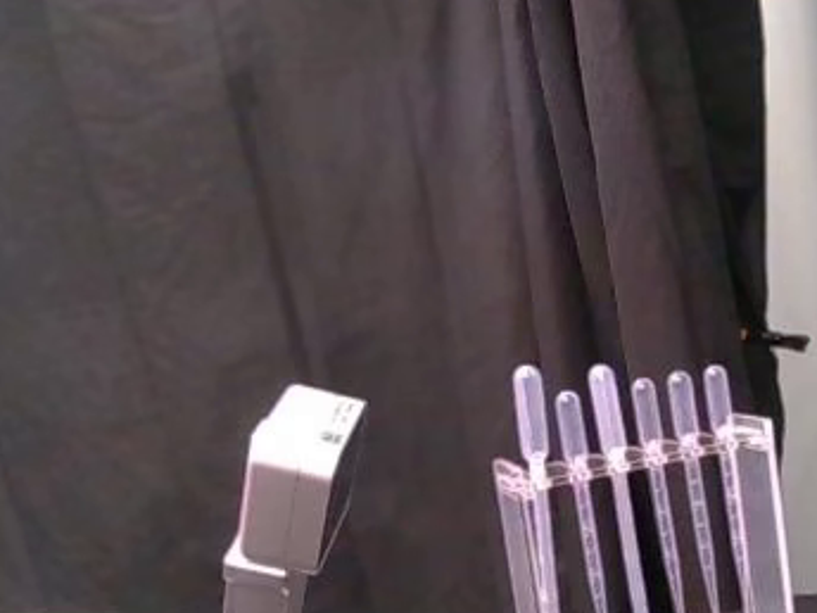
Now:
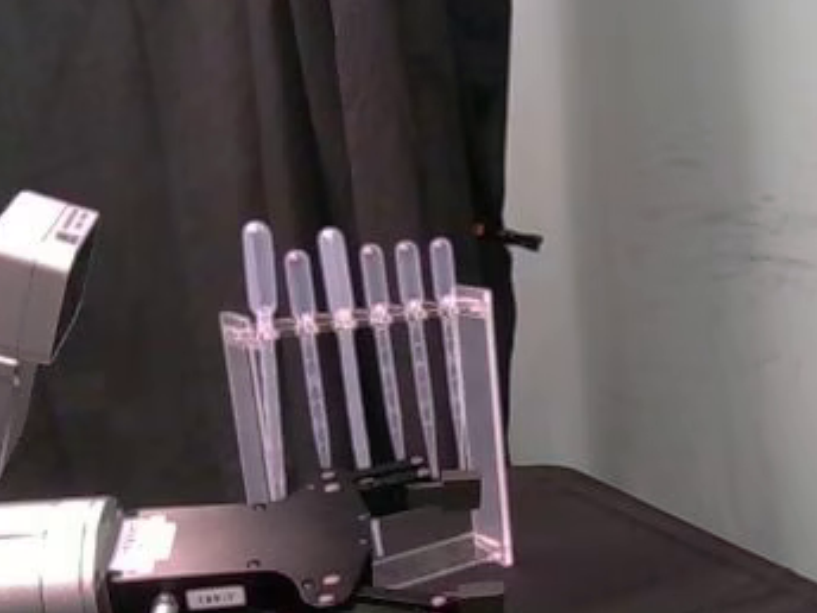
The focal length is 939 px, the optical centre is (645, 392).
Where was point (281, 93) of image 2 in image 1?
[546, 218]
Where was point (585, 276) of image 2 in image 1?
out of view
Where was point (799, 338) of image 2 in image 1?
out of view
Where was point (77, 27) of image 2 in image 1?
[368, 177]
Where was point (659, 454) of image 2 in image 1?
out of view
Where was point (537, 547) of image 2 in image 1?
out of view
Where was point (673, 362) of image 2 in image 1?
out of view
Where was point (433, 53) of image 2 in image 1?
[691, 163]
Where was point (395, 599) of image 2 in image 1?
out of view
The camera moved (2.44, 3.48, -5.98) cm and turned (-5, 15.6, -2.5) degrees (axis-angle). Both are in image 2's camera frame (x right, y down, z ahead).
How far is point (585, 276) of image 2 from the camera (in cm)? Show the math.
Same point in image 1: out of view, so can't triangulate
Estimated depth ≈ 135.7 cm
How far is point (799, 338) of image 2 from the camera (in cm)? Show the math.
Same point in image 1: out of view, so can't triangulate
Estimated depth ≈ 99.5 cm
